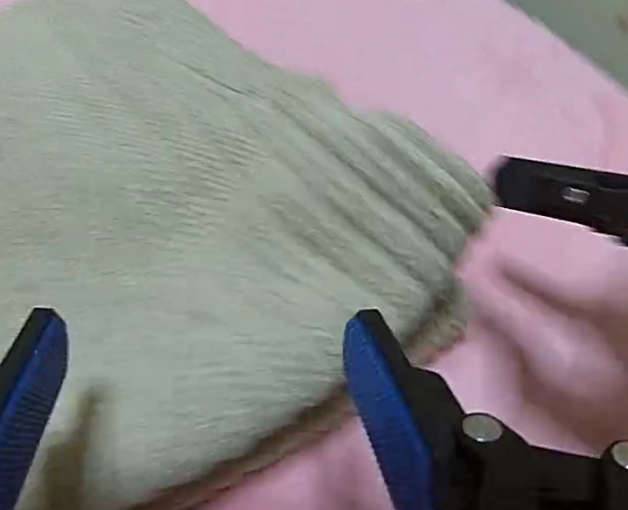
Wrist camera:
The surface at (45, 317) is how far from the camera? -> Roughly 0.104 m.
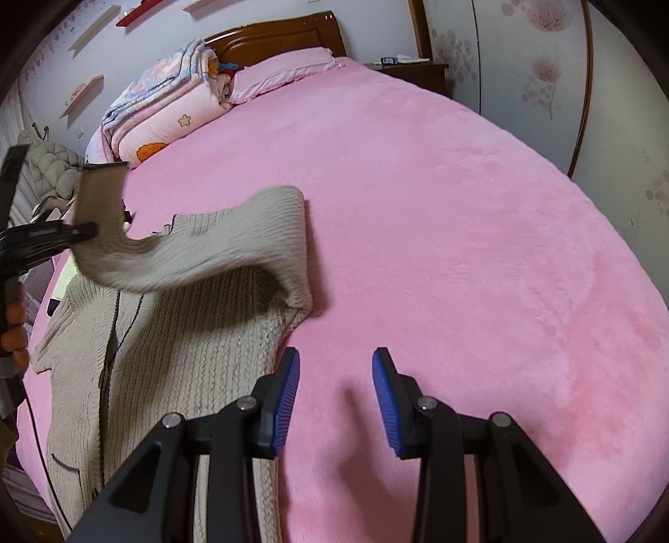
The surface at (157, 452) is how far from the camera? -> Roughly 0.051 m.
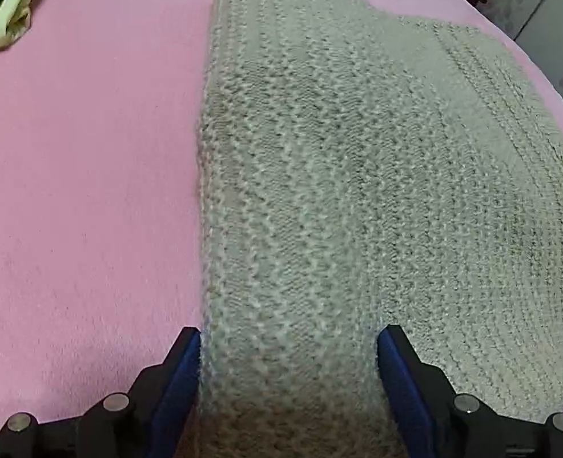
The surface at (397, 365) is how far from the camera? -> Roughly 0.089 m.
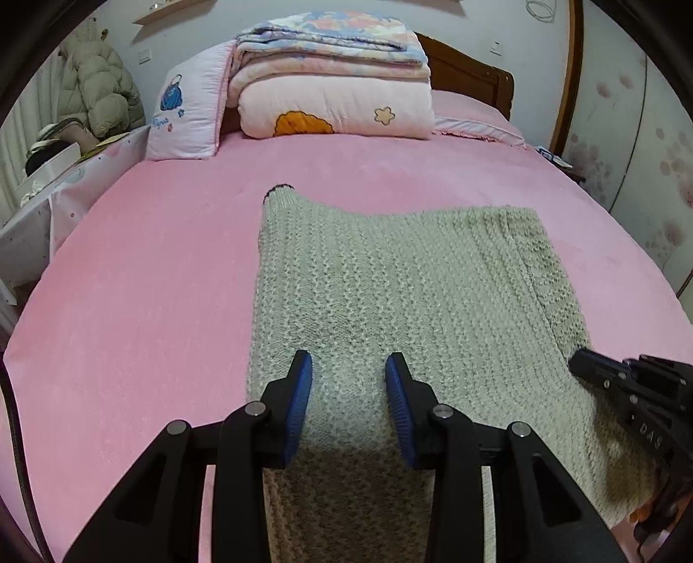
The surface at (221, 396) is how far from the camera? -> Roughly 0.188 m.
